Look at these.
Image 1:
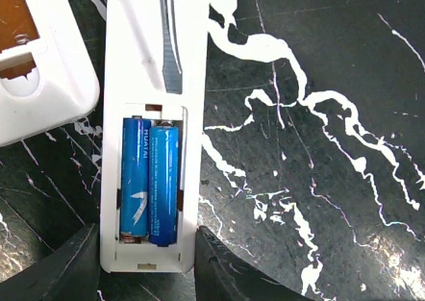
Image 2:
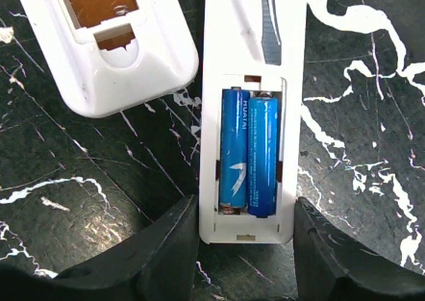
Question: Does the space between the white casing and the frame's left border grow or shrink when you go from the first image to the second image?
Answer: Grow.

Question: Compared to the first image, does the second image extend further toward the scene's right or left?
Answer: Left.

